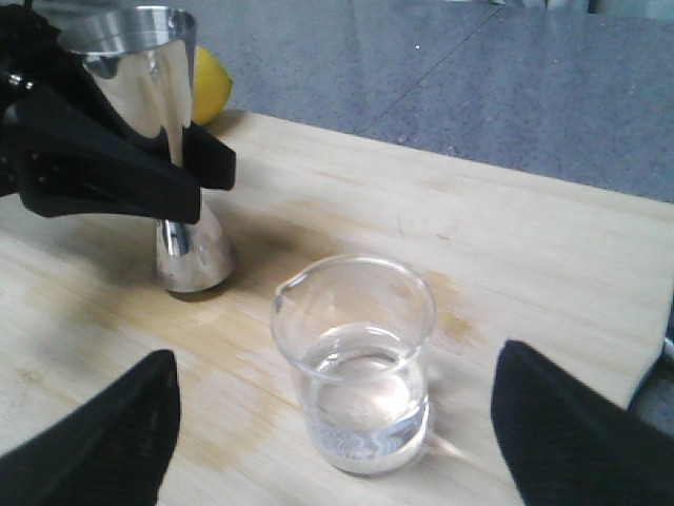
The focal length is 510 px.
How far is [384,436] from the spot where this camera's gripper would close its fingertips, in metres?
0.069

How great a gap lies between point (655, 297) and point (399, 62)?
32.9 centimetres

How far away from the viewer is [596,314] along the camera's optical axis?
21.7cm

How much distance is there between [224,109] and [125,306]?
204 mm

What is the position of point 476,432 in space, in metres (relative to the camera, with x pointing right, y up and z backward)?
(0.048, -0.067, -0.183)

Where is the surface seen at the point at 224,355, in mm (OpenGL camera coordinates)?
(-50, -49, -220)

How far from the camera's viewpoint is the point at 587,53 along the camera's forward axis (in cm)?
45.1

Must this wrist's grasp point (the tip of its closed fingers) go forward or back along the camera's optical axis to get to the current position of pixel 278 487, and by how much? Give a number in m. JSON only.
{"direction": "forward", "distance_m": 0.059}

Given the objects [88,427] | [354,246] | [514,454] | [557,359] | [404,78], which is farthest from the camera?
[404,78]

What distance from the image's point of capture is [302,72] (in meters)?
0.486

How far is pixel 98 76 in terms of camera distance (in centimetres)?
17.7

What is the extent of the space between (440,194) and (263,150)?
0.420ft

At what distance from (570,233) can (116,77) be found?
21.2 cm

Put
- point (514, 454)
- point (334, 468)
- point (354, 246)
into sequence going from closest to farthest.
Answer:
1. point (514, 454)
2. point (334, 468)
3. point (354, 246)

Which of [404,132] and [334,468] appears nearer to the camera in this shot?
[334,468]

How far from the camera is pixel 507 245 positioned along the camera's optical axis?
255mm

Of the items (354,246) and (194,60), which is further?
(354,246)

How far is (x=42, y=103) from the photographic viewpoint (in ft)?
0.636

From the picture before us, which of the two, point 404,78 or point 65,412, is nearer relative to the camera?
point 65,412

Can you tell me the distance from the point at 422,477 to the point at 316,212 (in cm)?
15.7

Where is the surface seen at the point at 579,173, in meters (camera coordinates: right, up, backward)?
(0.149, 0.043, -0.324)

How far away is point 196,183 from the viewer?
205 millimetres

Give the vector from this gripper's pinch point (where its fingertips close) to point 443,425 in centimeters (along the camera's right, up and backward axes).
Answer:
(3.6, -3.4, -7.0)

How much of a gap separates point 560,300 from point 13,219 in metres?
0.312

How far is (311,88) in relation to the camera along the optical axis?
1.502 feet

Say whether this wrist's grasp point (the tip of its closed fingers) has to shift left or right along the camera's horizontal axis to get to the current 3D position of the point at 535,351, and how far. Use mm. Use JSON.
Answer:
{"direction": "right", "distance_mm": 40}

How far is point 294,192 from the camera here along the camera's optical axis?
30.9 centimetres
